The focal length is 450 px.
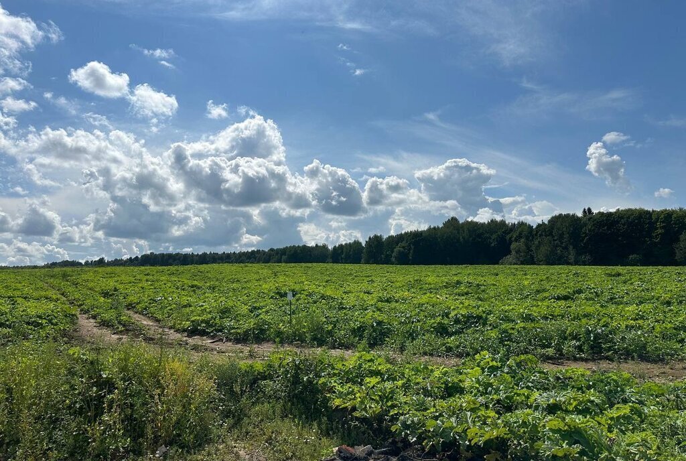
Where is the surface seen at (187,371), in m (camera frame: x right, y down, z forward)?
(-2.49, 2.27, 7.30)

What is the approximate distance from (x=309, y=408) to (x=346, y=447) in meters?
1.67

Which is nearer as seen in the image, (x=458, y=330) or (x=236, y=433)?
(x=236, y=433)

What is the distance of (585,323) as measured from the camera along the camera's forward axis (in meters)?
13.9

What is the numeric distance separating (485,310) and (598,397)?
1035 cm

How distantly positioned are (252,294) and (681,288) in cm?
2042

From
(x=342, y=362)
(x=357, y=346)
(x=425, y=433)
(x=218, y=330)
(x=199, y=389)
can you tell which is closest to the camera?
(x=425, y=433)

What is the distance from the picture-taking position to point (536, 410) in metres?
5.73

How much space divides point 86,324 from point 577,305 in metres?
19.4

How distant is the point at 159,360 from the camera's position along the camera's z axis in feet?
24.0

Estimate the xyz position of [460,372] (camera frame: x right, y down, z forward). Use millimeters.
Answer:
(2012, 2425, 7773)

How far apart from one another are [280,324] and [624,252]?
8104cm

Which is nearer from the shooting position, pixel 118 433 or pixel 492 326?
pixel 118 433

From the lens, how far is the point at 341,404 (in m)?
7.05

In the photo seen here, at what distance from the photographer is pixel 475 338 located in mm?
12891

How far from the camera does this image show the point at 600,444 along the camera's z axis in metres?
4.64

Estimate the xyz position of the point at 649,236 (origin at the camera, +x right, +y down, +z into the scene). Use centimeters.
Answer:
(5154, 96, 7638)

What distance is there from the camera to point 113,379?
21.6 ft

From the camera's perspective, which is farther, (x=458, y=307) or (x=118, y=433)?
(x=458, y=307)

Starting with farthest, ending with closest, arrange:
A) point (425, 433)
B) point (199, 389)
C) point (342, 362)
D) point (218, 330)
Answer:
point (218, 330), point (342, 362), point (199, 389), point (425, 433)

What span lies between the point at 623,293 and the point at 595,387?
16352mm

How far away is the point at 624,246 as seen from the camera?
78.6m

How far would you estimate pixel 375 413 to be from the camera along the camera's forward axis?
6.52 m
